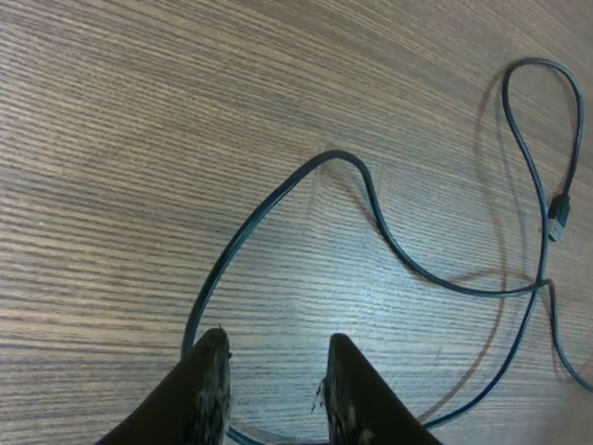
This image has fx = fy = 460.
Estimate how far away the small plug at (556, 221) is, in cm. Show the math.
Physical size: about 3.3 cm
Edges: (551, 239), (564, 194)
Size in pixels = sqrt((564 - 551)^2 + (239 - 194)^2) = 47 px
Depth = focal length * physical size / size in pixels = 460 * 3.3 / 47 = 32.3 cm
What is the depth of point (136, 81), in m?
0.167
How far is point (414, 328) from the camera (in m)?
0.242
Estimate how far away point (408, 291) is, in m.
0.240
